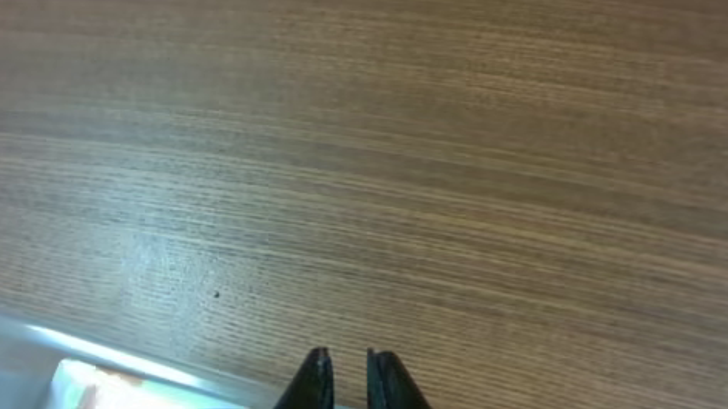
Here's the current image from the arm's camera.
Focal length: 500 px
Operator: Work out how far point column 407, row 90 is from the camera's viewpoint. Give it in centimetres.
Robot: around 25.8 cm
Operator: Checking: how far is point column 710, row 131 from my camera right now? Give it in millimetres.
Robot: around 232 mm
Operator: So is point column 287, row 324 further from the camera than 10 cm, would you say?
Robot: yes
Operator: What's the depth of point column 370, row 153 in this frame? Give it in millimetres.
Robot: around 247 mm
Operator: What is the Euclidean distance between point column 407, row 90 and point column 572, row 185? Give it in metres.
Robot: around 0.093 m
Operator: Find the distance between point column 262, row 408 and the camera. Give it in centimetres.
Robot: around 21.0 cm
